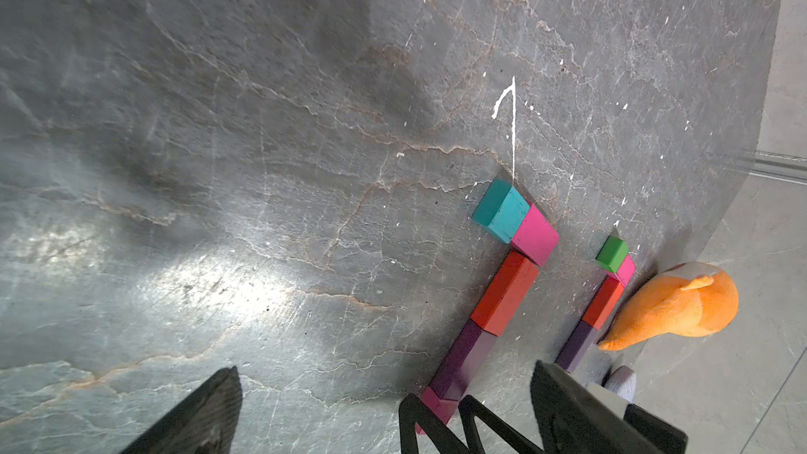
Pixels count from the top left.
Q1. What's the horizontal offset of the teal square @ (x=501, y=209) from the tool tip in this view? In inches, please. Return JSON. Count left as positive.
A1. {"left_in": -2.8}

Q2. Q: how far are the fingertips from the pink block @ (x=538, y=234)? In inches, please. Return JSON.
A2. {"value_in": 6.8}

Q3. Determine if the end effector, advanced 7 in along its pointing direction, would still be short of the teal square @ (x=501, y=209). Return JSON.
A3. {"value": false}

